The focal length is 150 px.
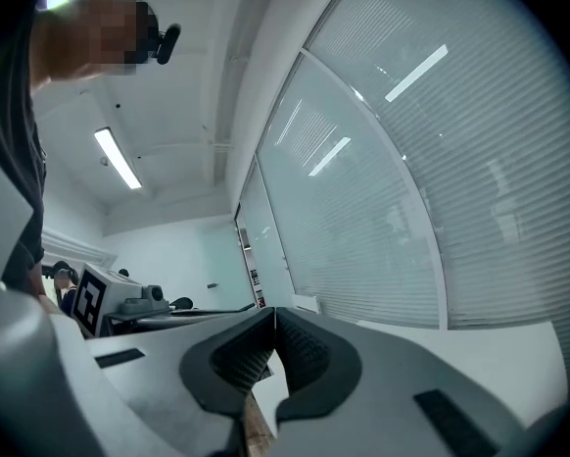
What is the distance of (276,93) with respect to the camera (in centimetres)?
93.9

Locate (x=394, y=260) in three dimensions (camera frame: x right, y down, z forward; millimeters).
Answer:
(431, 124, 507)

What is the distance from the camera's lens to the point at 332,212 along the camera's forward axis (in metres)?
0.763

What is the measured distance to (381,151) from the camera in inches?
18.93

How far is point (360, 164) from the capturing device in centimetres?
57.2

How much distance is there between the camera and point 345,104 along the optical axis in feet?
1.798

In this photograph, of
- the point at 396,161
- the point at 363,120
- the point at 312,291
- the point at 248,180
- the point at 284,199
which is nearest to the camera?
the point at 396,161

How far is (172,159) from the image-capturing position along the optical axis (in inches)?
92.03

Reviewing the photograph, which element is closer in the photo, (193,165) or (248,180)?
(248,180)

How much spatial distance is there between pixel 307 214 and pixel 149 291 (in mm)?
894

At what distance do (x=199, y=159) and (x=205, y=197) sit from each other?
91.3cm

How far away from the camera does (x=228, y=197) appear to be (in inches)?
136.02

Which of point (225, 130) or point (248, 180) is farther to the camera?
point (225, 130)

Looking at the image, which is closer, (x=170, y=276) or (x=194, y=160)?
(x=170, y=276)

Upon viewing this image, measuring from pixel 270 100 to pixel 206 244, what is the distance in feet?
9.126

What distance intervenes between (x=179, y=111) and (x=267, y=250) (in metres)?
2.441

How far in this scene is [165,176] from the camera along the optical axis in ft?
8.561

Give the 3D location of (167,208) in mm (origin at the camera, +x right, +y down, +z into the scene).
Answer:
(-2637, -464, 2792)

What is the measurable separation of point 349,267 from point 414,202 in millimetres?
428

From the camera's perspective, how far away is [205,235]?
2.915 metres

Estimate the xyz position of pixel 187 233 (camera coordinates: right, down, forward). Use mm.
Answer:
(-2059, 111, 2780)

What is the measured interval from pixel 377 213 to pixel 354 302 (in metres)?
0.471

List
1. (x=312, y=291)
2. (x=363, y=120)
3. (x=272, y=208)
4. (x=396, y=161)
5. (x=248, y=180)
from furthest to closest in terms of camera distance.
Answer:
1. (x=248, y=180)
2. (x=272, y=208)
3. (x=312, y=291)
4. (x=363, y=120)
5. (x=396, y=161)
